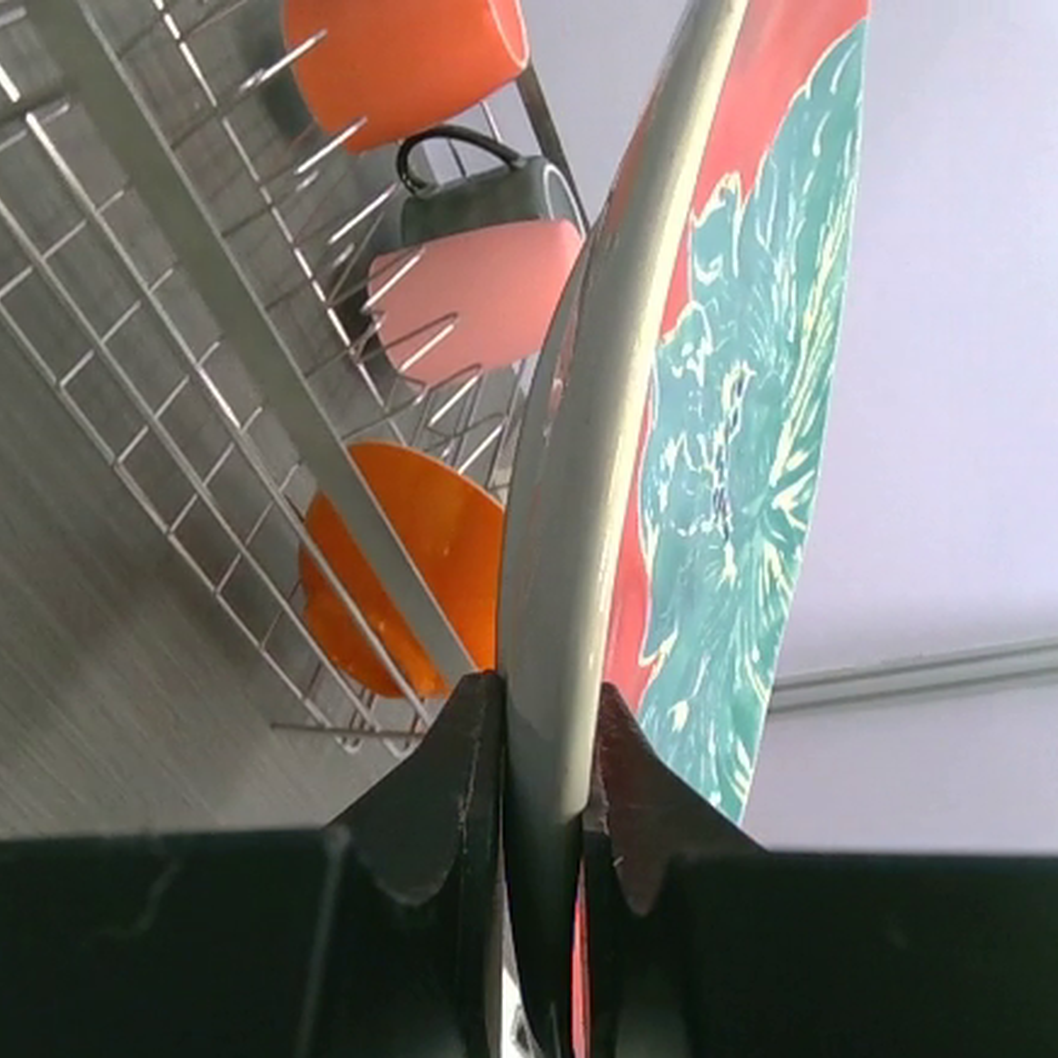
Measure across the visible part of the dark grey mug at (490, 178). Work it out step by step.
Physical span ~ 8.9 cm
Opposite edges: (406, 188), (560, 170)
Span in the image = sqrt((560 - 406)**2 + (188 - 170)**2) = 155 px
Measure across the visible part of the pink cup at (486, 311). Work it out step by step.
Physical span ~ 7.1 cm
Opposite edges: (463, 233), (503, 365)
Span in the image = sqrt((503 - 463)**2 + (365 - 233)**2) = 138 px
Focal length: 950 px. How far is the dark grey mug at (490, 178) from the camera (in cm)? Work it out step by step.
Distance from the camera = focal length * physical span / span in the image = 950 * 8.9 / 155 = 54.5 cm
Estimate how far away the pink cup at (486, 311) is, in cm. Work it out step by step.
Distance from the camera = focal length * physical span / span in the image = 950 * 7.1 / 138 = 48.9 cm
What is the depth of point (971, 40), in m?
0.605
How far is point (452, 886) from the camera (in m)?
0.067
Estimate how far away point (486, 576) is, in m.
0.338
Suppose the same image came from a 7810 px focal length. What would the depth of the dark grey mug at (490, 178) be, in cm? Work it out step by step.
Distance from the camera = focal length * physical span / span in the image = 7810 * 8.9 / 155 = 448.4 cm
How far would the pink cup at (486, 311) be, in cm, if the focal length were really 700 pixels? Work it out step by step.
Distance from the camera = focal length * physical span / span in the image = 700 * 7.1 / 138 = 36.0 cm
